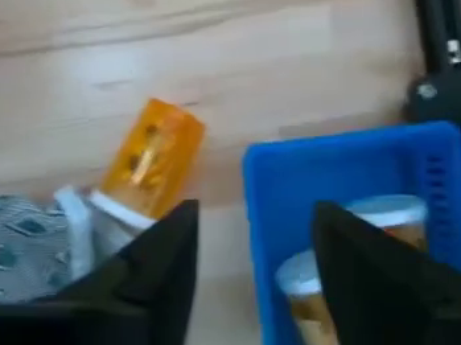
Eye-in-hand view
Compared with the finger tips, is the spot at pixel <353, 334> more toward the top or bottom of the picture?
bottom
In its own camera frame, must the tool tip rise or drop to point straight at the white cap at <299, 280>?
down
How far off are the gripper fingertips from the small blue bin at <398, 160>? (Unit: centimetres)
19.3
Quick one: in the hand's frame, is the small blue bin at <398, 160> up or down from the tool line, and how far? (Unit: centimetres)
down: 5.0
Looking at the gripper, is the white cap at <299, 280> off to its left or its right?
right
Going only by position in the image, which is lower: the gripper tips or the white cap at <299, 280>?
the white cap at <299, 280>
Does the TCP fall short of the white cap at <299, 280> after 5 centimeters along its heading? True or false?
true
